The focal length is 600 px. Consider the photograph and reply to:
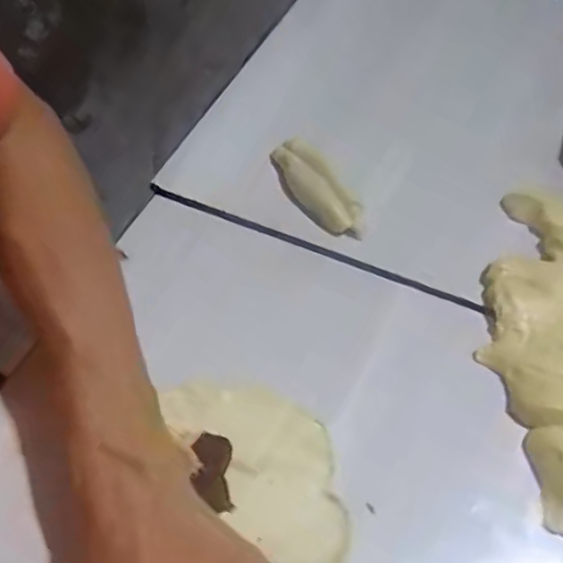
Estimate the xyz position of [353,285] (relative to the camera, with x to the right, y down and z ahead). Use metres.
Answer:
(0.056, 0.003, 0.464)

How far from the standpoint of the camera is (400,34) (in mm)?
375

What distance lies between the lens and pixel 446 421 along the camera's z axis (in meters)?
0.464

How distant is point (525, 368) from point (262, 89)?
0.305 metres

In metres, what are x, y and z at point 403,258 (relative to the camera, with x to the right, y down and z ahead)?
(0.109, -0.021, 0.536)

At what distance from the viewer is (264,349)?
1.650 feet

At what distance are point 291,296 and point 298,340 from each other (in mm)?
38

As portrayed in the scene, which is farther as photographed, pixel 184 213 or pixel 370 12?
pixel 184 213

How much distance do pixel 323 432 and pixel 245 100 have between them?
11.75 inches

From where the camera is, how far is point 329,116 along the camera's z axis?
483 millimetres

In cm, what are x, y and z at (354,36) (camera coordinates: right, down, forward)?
(5.0, -16.9, 40.7)

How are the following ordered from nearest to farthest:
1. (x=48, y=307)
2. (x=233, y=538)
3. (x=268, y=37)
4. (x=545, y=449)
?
(x=233, y=538)
(x=48, y=307)
(x=545, y=449)
(x=268, y=37)

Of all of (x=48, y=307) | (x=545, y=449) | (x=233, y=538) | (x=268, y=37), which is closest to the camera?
(x=233, y=538)

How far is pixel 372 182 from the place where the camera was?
1.648 ft

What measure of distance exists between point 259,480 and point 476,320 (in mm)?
194

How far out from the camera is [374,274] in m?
0.460

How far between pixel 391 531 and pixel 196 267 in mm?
266

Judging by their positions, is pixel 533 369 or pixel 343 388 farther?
pixel 343 388

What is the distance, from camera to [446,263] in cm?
51.6

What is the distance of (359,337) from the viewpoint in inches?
18.61

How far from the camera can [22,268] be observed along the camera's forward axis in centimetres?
33.7

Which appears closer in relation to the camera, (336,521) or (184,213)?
(336,521)

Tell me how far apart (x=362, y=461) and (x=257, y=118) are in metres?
0.305
